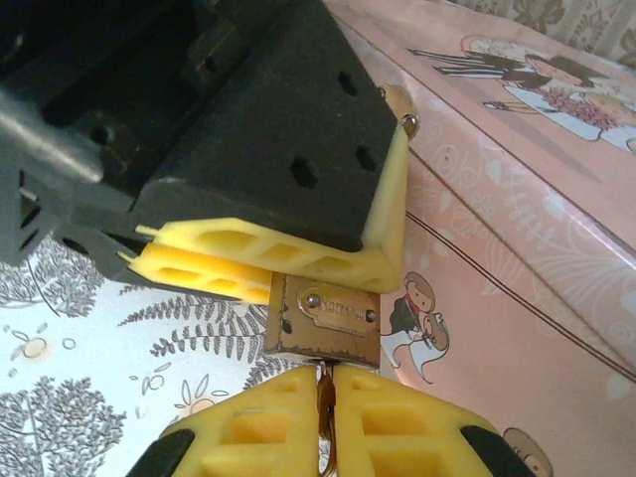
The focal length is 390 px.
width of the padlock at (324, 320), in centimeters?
1.7 centimeters

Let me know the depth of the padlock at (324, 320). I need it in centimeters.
9.0 centimeters

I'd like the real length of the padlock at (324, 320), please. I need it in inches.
1.1 inches

